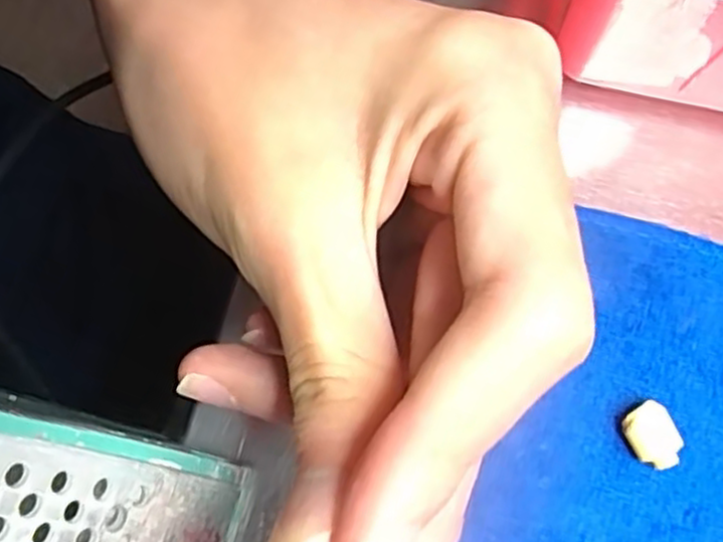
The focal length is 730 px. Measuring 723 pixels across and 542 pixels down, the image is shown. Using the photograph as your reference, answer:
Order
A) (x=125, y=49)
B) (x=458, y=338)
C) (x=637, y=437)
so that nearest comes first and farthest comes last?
(x=458, y=338)
(x=125, y=49)
(x=637, y=437)

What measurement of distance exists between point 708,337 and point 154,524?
0.138 metres

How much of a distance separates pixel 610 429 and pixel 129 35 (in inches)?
5.50

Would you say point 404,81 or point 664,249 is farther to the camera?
point 664,249

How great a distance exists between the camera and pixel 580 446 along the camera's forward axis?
0.584ft

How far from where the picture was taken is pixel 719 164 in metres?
0.198

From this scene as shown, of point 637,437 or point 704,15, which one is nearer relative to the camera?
point 704,15

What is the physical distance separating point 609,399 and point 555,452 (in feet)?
0.060

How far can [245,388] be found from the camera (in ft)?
0.471

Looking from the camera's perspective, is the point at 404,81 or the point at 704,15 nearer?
the point at 404,81

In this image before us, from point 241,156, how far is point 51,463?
7.4cm

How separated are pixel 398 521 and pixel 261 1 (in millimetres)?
93

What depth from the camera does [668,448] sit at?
0.171 metres

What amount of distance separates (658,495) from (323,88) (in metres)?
0.121

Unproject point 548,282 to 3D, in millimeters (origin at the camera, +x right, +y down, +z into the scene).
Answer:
(26, 1, 104)

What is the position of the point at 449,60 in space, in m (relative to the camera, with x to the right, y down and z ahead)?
(0.014, -0.035, 0.118)

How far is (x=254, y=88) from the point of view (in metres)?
0.129

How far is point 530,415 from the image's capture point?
0.179 metres

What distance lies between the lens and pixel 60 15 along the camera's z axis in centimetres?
123.2

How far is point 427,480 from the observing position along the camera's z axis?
0.100 m

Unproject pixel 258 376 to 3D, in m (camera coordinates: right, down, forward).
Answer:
(-0.020, 0.020, 0.144)

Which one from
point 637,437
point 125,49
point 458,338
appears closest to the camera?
point 458,338

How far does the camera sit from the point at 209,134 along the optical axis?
5.09 inches
